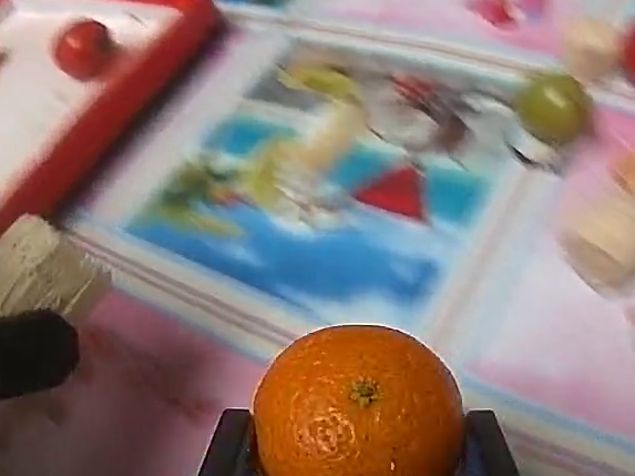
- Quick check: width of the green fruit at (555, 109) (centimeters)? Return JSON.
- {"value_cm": 3}
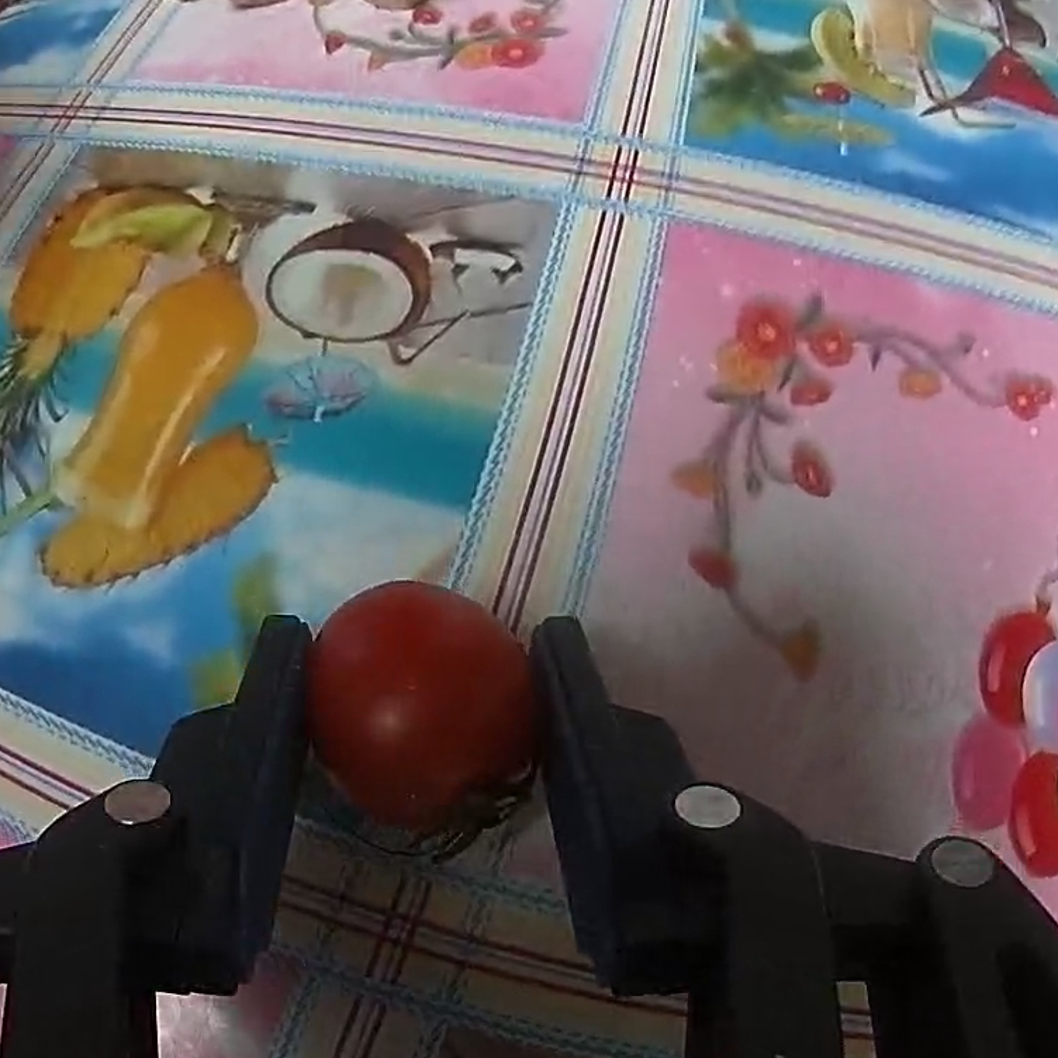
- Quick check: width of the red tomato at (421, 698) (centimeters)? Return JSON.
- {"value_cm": 3}
